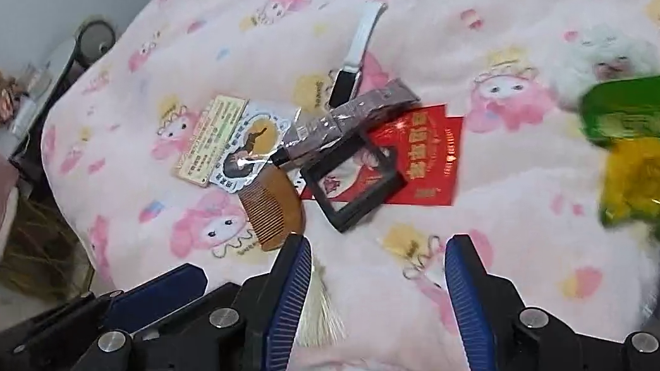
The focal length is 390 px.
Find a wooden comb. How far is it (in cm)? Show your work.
Pixel: (273, 207)
Opposite edges: (248, 217), (297, 194)
Size in the image = √((297 - 248)² + (217 - 194)²) = 54 px
True size ≈ 4.9 cm
Distance = focal length · true size / size in the image = 390 · 4.9 / 54 = 35.4 cm
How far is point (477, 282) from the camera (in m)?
0.094
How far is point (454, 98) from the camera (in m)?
0.346
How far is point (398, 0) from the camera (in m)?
0.399
